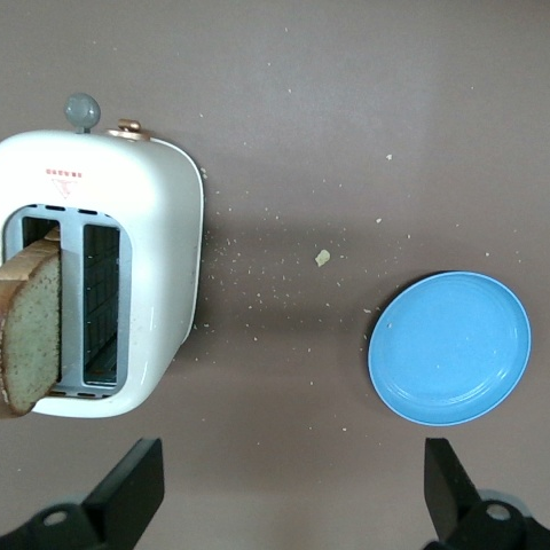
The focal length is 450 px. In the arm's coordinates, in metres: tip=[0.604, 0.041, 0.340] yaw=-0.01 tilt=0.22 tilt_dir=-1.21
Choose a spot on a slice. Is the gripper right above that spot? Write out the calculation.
Slice: pixel (13, 329)
Going straight down, the gripper lands at: (288, 246)
Error right in the picture ≈ -0.170 m
Error up in the picture ≈ 0.003 m
Picture right, in the arm's axes = (cos(yaw), sin(yaw)) = (cos(-0.01), sin(-0.01)) = (1.000, -0.010)
Picture up, in the arm's axes = (-sin(yaw), cos(yaw)) = (0.010, 1.000)
Move = error right × picture right + error up × picture up = -0.170 × (1.000, -0.010) + 0.003 × (0.010, 1.000) = (-0.170, 0.005) m
Target = tip + move = (0.604, 0.041) + (-0.170, 0.005) = (0.434, 0.046) m
Distance to move = √((-0.170)² + 0.005²) = 0.170 m
Lined up (within 0.02 m)? 0.170 ≥ 0.02, so no
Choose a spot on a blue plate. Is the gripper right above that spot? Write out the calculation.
Blue plate: pixel (450, 343)
Going straight down, the gripper lands at: (288, 246)
Error right in the picture ≈ 0.191 m
Error up in the picture ≈ -0.126 m
Picture right, in the arm's axes = (cos(yaw), sin(yaw)) = (cos(-0.01), sin(-0.01)) = (1.000, -0.010)
Picture up, in the arm's axes = (-sin(yaw), cos(yaw)) = (0.010, 1.000)
Move = error right × picture right + error up × picture up = 0.191 × (1.000, -0.010) + (-0.126) × (0.010, 1.000) = (0.190, -0.128) m
Target = tip + move = (0.604, 0.041) + (0.190, -0.128) = (0.794, -0.087) m
Distance to move = √(0.190² + (-0.128)²) = 0.229 m
Lined up (within 0.02 m)? 0.229 ≥ 0.02, so no
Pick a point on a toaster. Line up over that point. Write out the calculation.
Toaster: pixel (119, 191)
Going straight down, the gripper lands at: (288, 246)
Error right in the picture ≈ -0.117 m
Error up in the picture ≈ 0.079 m
Picture right, in the arm's axes = (cos(yaw), sin(yaw)) = (cos(-0.01), sin(-0.01)) = (1.000, -0.010)
Picture up, in the arm's axes = (-sin(yaw), cos(yaw)) = (0.010, 1.000)
Move = error right × picture right + error up × picture up = -0.117 × (1.000, -0.010) + 0.079 × (0.010, 1.000) = (-0.116, 0.080) m
Target = tip + move = (0.604, 0.041) + (-0.116, 0.080) = (0.488, 0.121) m
Distance to move = √((-0.116)² + 0.080²) = 0.141 m
Already lined up (within 0.02 m)? 0.141 ≥ 0.02, so no
